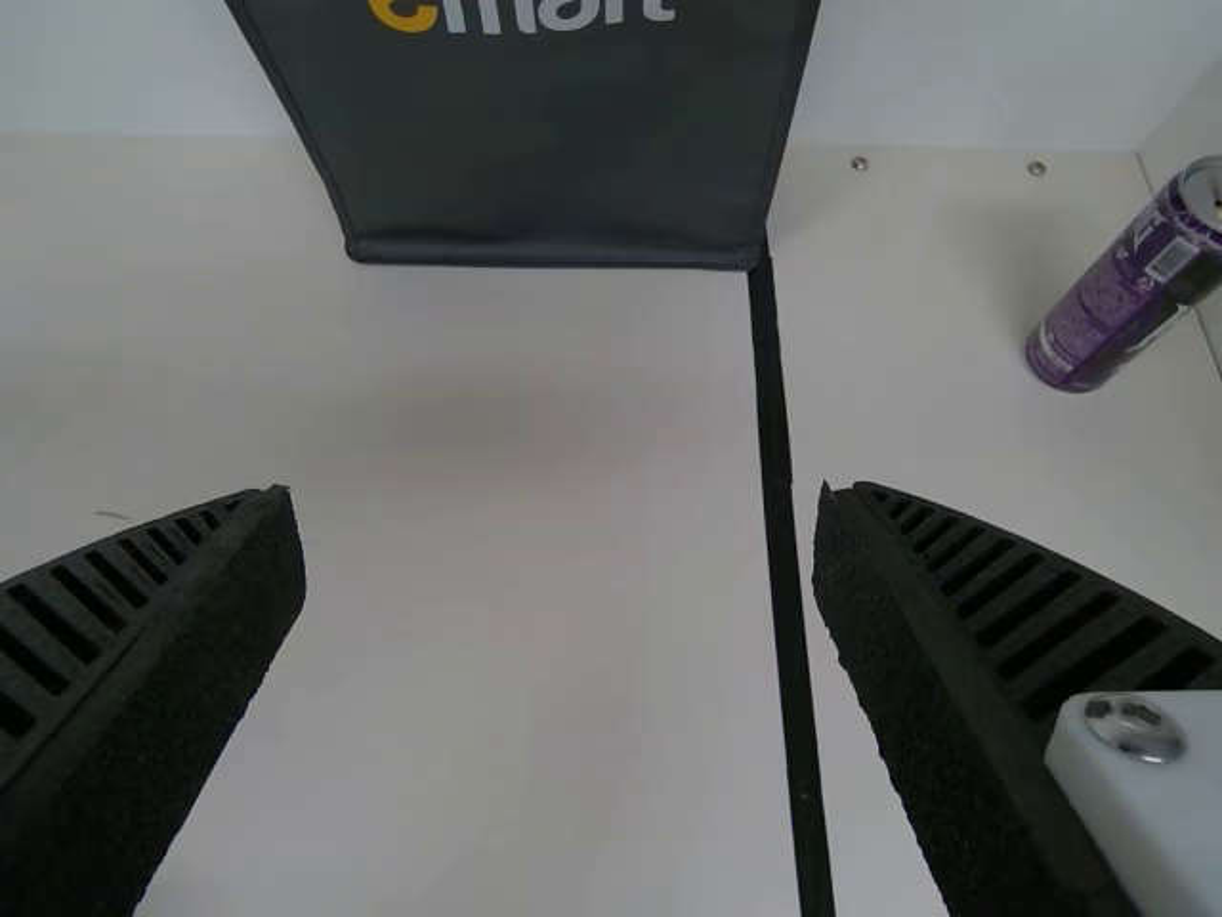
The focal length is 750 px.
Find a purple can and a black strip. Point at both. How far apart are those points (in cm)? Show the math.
Purple can: pixel (1159, 268), depth ≈ 39.7 cm
Black strip: pixel (766, 335), depth ≈ 52.0 cm
Gap across the image ≈ 18.7 cm
Depth gap = 52.0 − 39.7 = 12.3 cm
Straight-line distance = √(gap across the image² + depth gap²) = √(18.7² + 12.3²) = 22.4 cm
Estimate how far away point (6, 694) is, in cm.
7.0
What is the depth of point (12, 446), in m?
0.478
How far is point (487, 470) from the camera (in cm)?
47.4
